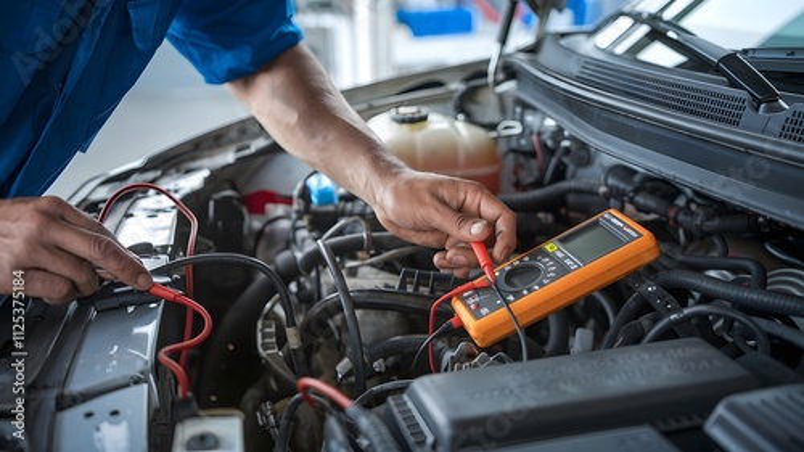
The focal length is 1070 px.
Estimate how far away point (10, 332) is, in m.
1.208
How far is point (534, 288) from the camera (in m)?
1.265
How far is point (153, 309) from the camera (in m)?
1.233
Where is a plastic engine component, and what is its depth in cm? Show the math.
Pixel: (566, 396)
Edges: (386, 419), (750, 373)
Apparent size = sqrt((750 - 386)**2 + (419 - 373)**2) = 367 px
True size ~ 35.3 cm
Depth = focal length * true size / apparent size = 1070 * 35.3 / 367 = 102.9 cm
